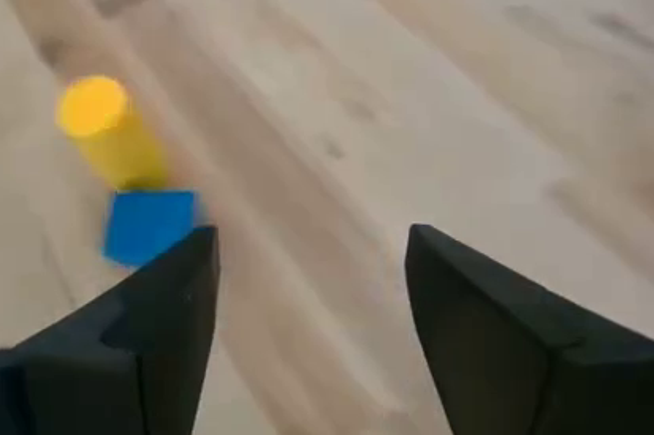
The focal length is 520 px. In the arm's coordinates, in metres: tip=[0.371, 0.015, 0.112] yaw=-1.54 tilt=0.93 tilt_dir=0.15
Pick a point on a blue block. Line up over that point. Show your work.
Blue block: pixel (152, 215)
Where the gripper would land: (334, 363)
Error right in the picture ≈ -0.075 m
Error up in the picture ≈ 0.059 m
Picture right, in the arm's axes = (cos(yaw), sin(yaw)) = (cos(-1.54), sin(-1.54)) = (0.031, -1.000)
Picture up, in the arm's axes = (-sin(yaw), cos(yaw)) = (1.000, 0.031)
Move = error right × picture right + error up × picture up = -0.075 × (0.031, -1.000) + 0.059 × (1.000, 0.031) = (0.057, 0.077) m
New position = tip + move = (0.371, 0.015) + (0.057, 0.077) = (0.428, 0.092) m
Length of the move = √(0.057² + 0.077²) = 0.096 m
Lined up before moving (within 0.02 m)? 0.096 ≥ 0.02, so no
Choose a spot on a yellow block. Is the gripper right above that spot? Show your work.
Yellow block: pixel (100, 121)
Where the gripper would land: (334, 363)
Error right in the picture ≈ -0.086 m
Error up in the picture ≈ 0.084 m
Picture right, in the arm's axes = (cos(yaw), sin(yaw)) = (cos(-1.54), sin(-1.54)) = (0.031, -1.000)
Picture up, in the arm's axes = (-sin(yaw), cos(yaw)) = (1.000, 0.031)
Move = error right × picture right + error up × picture up = -0.086 × (0.031, -1.000) + 0.084 × (1.000, 0.031) = (0.081, 0.089) m
New position = tip + move = (0.371, 0.015) + (0.081, 0.089) = (0.452, 0.104) m
Length of the move = √(0.081² + 0.089²) = 0.120 m
Lined up (within 0.02 m)? 0.120 ≥ 0.02, so no
